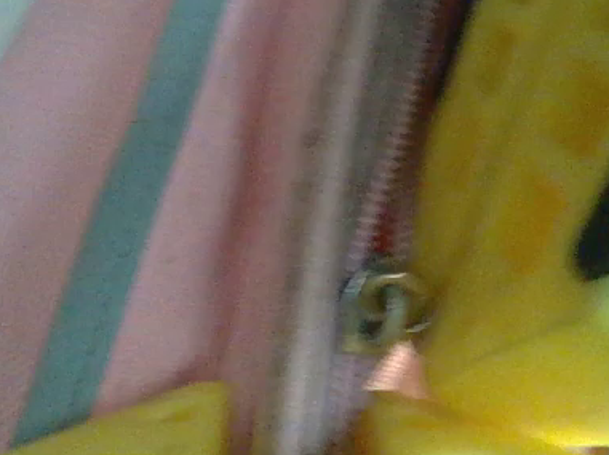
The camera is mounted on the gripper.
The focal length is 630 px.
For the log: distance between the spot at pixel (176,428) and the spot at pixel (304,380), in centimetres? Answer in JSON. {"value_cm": 1.8}
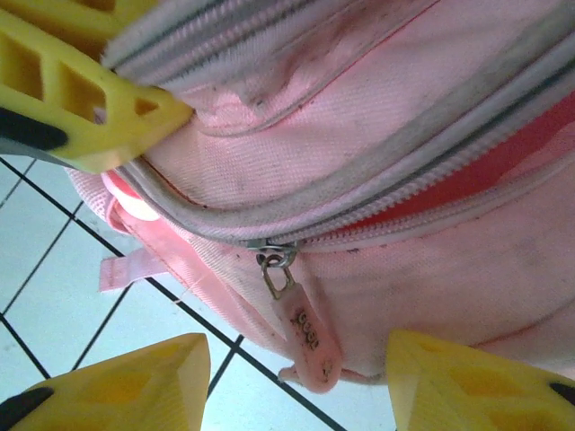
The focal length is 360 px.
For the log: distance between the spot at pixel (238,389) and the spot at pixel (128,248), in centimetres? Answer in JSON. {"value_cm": 13.9}
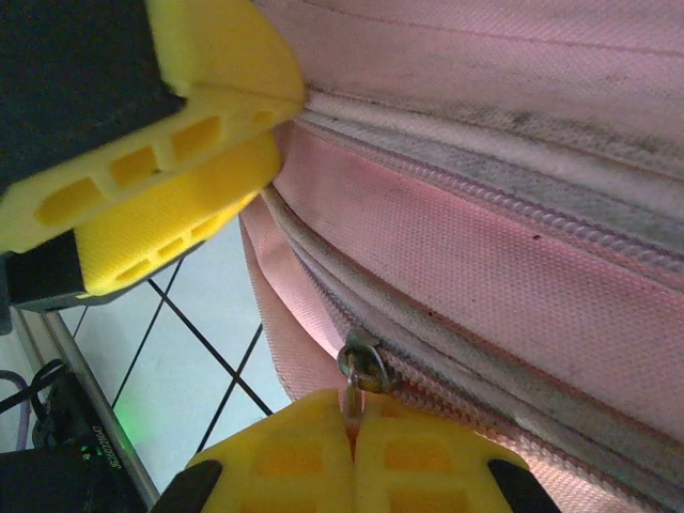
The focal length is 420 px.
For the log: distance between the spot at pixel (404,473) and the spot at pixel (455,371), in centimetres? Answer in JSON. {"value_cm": 2.2}
